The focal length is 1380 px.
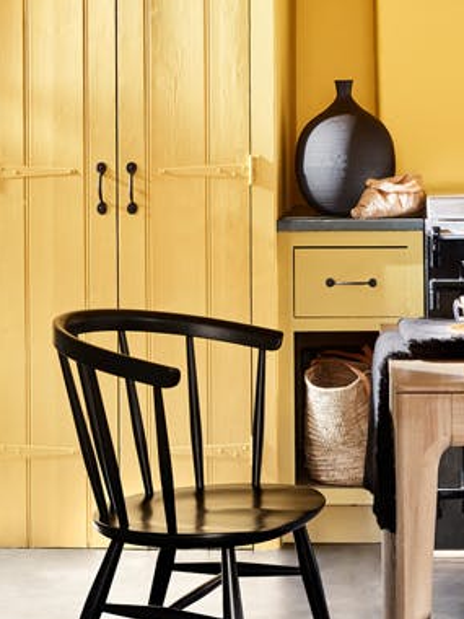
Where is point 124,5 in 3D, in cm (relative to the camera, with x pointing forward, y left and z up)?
(418, 33, 93)

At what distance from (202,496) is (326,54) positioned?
238 cm

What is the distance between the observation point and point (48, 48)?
4206 millimetres

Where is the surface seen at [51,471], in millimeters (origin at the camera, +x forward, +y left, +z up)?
(4324, 555, -496)

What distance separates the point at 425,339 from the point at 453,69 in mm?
2165

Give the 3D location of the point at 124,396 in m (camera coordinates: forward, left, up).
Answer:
(4.24, 0.33, -0.26)

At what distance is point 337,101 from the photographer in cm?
438

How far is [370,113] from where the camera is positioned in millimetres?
4687

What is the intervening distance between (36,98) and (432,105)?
134cm

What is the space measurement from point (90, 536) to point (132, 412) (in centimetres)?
166

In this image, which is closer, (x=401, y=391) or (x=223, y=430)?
(x=401, y=391)

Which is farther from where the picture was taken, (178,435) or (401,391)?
(178,435)

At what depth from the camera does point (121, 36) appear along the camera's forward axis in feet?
13.7

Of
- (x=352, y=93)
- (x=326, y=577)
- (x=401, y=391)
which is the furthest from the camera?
(x=352, y=93)

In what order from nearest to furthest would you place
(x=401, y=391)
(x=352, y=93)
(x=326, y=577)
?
(x=401, y=391) → (x=326, y=577) → (x=352, y=93)

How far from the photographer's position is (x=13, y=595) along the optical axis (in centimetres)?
386

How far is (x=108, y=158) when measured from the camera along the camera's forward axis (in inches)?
166

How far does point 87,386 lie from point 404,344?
0.63 metres

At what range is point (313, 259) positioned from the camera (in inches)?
166

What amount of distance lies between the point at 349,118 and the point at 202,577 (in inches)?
57.9

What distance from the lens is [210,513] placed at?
2746 millimetres

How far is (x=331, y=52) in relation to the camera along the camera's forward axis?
4.86 m

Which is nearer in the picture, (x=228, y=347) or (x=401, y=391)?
(x=401, y=391)
